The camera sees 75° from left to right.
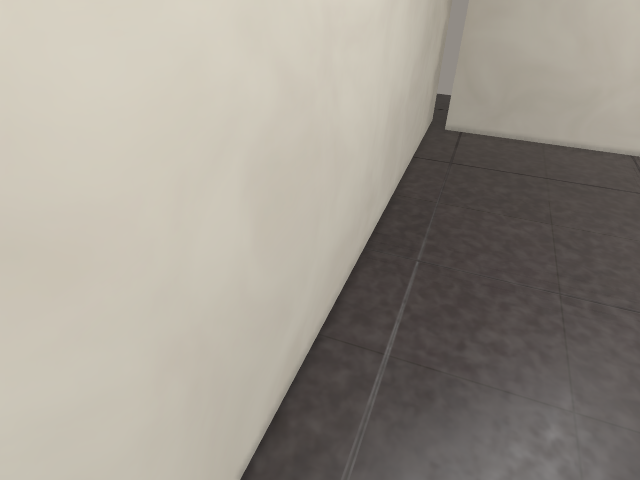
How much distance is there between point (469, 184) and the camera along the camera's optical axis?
1966mm

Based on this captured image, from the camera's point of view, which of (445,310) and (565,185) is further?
(565,185)

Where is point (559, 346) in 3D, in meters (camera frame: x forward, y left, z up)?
(1.156, -0.660, -0.294)

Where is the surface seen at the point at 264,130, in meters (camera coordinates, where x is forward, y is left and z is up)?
(0.624, 0.083, 0.163)

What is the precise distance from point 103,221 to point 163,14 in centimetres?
20.0

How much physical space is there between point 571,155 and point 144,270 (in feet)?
8.015

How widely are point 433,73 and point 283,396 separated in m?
1.930

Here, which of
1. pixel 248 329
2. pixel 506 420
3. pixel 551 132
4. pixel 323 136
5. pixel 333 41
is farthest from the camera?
pixel 551 132

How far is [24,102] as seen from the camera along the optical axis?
0.290 meters

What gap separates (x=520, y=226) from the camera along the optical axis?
166.7 centimetres

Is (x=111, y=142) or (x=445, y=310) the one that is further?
(x=445, y=310)

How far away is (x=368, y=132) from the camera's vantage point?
3.989 ft

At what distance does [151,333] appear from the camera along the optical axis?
478 mm

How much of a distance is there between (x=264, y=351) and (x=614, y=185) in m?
1.951

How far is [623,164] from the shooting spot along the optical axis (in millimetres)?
2181

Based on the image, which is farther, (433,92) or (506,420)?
(433,92)

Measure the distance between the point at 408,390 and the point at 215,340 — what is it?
59.6 cm

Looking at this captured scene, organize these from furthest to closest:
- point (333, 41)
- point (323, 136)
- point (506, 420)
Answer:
point (506, 420) > point (323, 136) > point (333, 41)

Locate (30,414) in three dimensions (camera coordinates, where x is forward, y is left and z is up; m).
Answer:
(0.350, 0.242, -0.146)

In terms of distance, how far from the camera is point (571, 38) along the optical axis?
2112 millimetres

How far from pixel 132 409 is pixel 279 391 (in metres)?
0.530

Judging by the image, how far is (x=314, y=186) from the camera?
0.884 meters

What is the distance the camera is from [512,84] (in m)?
2.315
